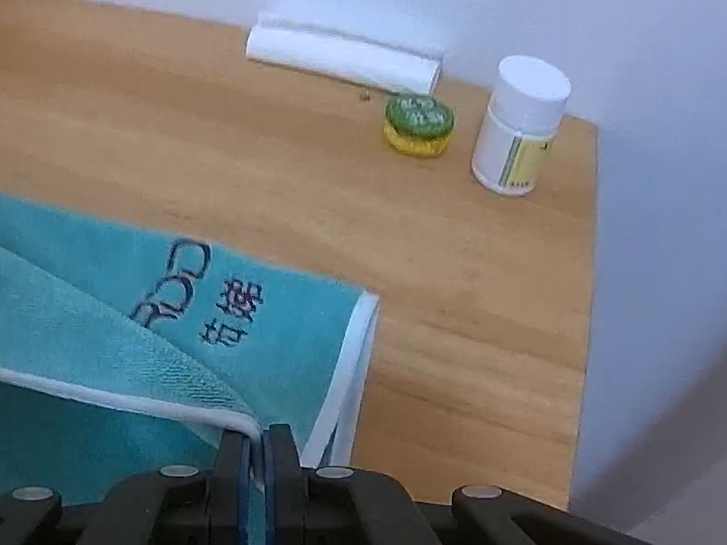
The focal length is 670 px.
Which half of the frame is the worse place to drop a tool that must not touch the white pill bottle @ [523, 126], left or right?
Right.
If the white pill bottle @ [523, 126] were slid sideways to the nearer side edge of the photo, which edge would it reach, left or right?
Right.
